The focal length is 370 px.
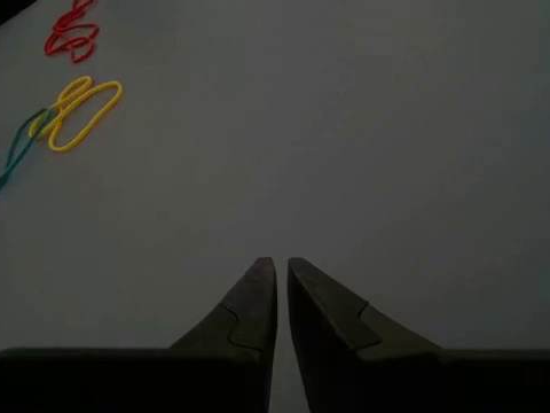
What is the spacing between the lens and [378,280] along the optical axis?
5.28 inches

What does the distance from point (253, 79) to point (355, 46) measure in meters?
0.06

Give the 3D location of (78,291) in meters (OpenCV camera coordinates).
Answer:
(-0.096, 0.042, 0.175)

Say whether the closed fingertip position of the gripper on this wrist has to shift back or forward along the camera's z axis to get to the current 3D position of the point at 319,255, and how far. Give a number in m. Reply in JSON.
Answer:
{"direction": "forward", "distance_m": 0.037}

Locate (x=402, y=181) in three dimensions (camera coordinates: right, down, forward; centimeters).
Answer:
(5.1, -1.0, 15.3)

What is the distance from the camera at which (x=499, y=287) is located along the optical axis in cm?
12.1

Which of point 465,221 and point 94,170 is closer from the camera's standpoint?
point 465,221

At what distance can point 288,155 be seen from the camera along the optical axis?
0.18 meters

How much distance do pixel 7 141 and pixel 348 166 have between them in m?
0.28

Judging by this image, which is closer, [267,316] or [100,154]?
[267,316]

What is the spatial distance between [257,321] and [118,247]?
0.450 ft

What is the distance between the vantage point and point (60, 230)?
0.20 metres

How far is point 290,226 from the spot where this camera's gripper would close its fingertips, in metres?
0.05

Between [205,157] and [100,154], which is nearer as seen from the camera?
[205,157]

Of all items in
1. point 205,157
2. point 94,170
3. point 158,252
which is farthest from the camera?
point 94,170

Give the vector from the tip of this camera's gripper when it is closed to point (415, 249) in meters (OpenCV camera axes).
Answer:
(0.047, -0.004, 0.027)

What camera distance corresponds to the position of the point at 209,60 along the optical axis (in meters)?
0.25

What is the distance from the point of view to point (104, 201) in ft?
0.67

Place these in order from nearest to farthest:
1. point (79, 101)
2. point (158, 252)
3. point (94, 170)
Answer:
point (158, 252), point (94, 170), point (79, 101)

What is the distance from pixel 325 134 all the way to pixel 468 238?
7.7 cm

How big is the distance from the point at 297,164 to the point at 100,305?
11.2 cm

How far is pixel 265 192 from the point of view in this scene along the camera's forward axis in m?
0.17

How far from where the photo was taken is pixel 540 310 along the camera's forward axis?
0.377ft

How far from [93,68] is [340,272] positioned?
27.8 cm

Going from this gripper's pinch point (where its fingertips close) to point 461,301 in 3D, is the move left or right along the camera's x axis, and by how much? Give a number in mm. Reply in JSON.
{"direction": "right", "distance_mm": 57}

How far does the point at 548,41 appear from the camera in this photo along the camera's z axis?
16.8cm

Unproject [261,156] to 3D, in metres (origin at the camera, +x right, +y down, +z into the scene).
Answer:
(-0.007, -0.025, 0.185)
